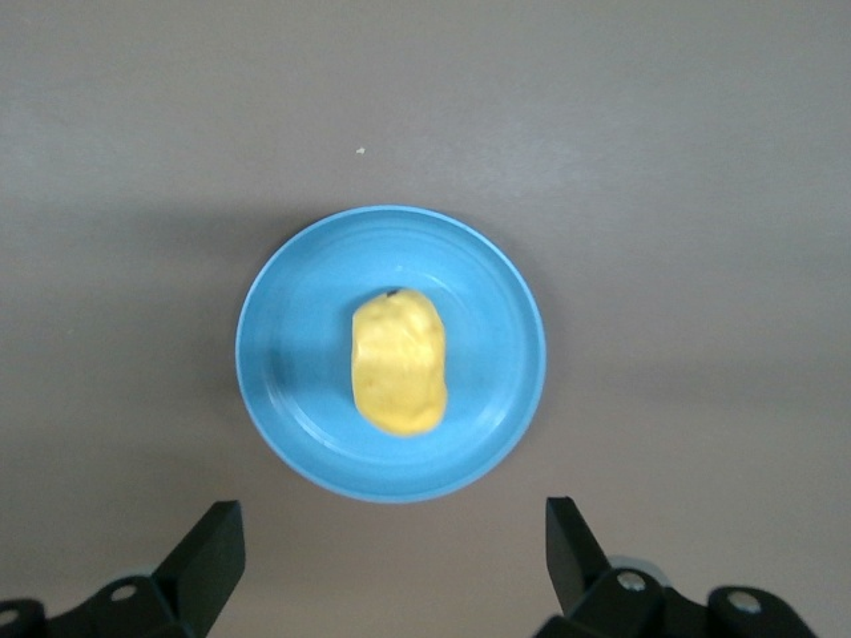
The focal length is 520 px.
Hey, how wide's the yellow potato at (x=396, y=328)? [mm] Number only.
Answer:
54
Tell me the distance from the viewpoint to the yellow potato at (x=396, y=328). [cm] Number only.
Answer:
29.5
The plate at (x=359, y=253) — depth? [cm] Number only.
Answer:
32.4
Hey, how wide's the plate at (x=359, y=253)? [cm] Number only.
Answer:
19.4
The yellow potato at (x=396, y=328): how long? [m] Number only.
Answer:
0.086
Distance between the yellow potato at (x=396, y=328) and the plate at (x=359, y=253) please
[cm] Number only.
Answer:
6.1
